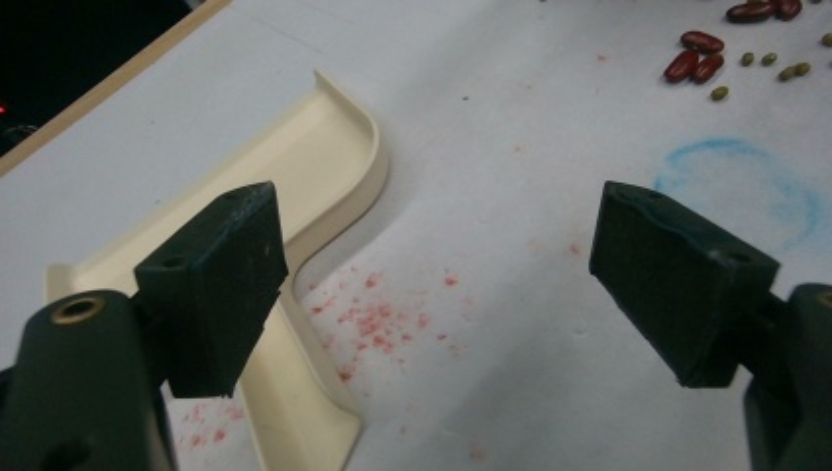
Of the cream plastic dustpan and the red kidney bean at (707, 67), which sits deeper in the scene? the cream plastic dustpan
